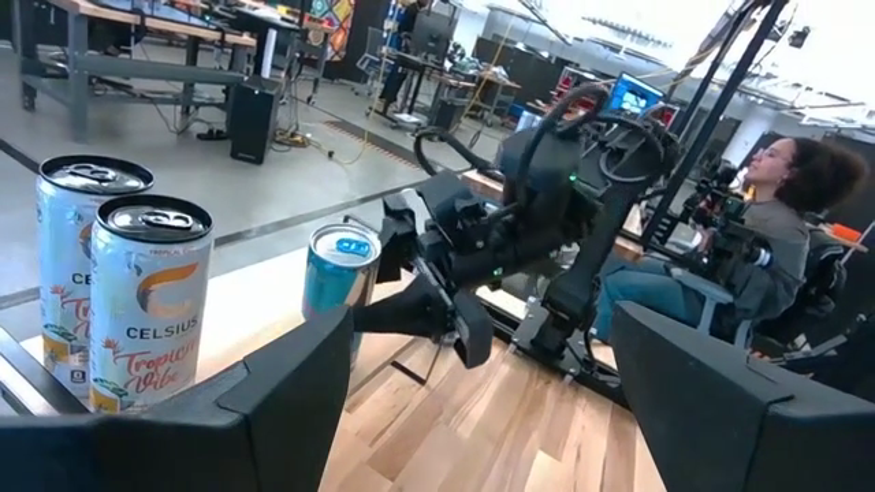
To line up with the gripper, the tall canned beverage at (79, 179) should be shifted sideways, as seen in the image, to the right.
The blue-and-silver canned beverage at (345, 243) is offset from the tall canned beverage at (79, 179), in the camera's directions, by 126 mm to the right, 35 mm down and 106 mm forward.
